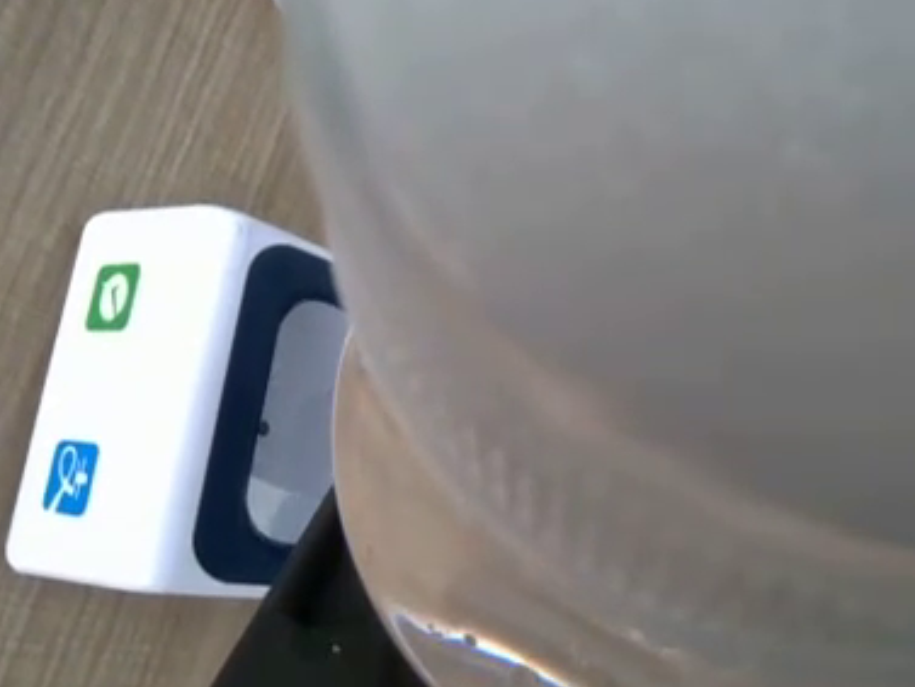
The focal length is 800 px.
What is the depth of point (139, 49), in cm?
21.2
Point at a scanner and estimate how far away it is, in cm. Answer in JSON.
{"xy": [154, 401], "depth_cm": 17.2}
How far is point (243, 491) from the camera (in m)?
0.181
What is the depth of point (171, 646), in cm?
22.7
